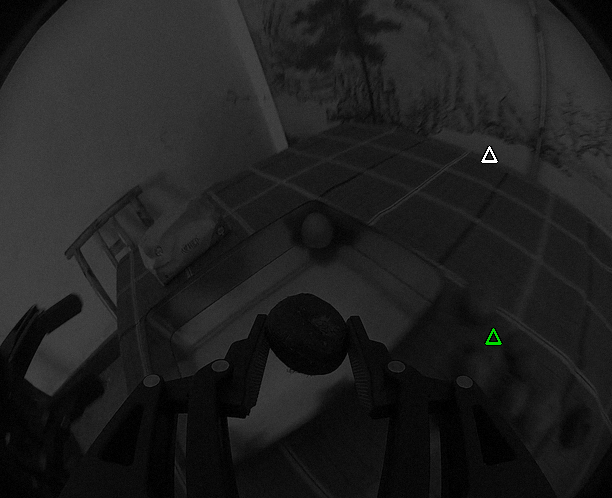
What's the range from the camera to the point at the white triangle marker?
0.421 m.
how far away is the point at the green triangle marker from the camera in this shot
0.154 m.
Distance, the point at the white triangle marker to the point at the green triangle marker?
0.522 m.
